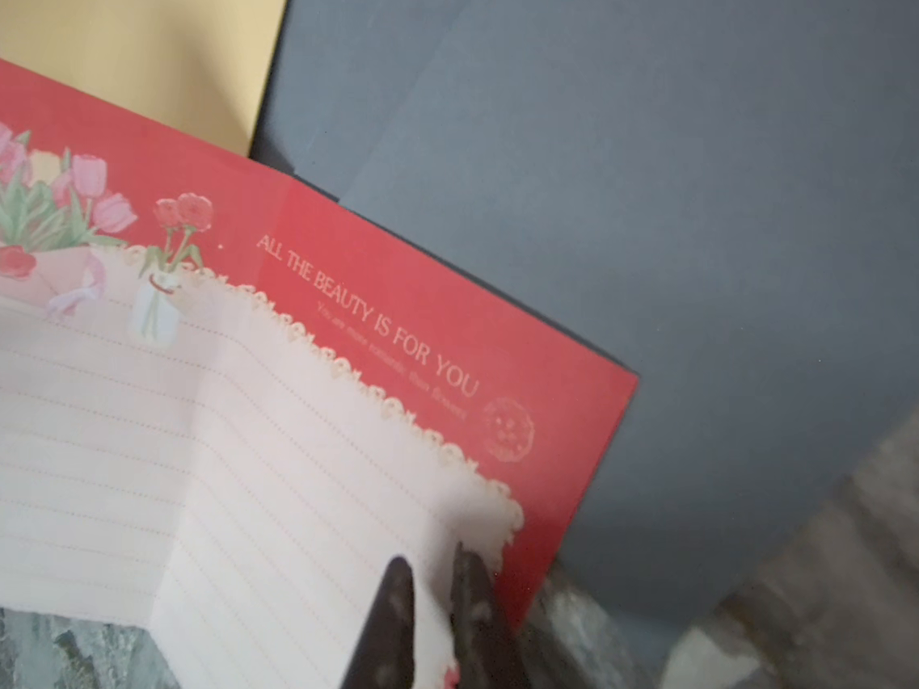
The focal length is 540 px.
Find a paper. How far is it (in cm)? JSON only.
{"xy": [155, 398], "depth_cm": 13.1}
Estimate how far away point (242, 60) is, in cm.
13.7
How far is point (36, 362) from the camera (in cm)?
12.0
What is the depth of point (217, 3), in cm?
14.3
